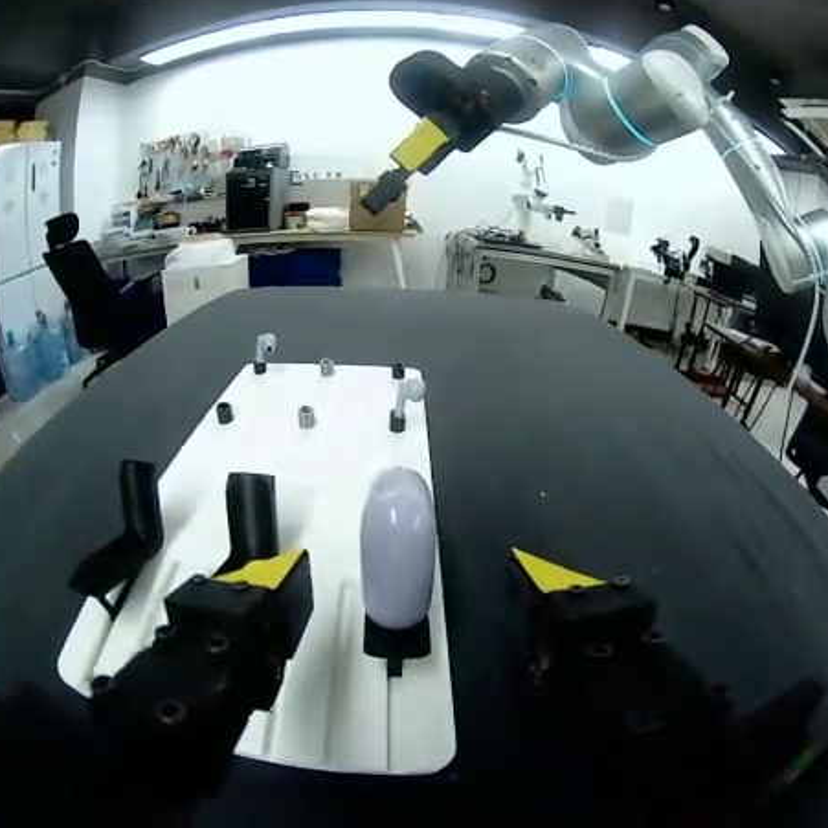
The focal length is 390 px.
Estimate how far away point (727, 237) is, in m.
2.634
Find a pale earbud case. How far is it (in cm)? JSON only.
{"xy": [399, 549], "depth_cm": 10.5}
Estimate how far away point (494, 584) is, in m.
0.162
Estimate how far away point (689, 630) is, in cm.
12.9
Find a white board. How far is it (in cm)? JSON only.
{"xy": [303, 480], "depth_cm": 20.6}
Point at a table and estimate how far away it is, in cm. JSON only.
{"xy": [626, 445], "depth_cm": 27.1}
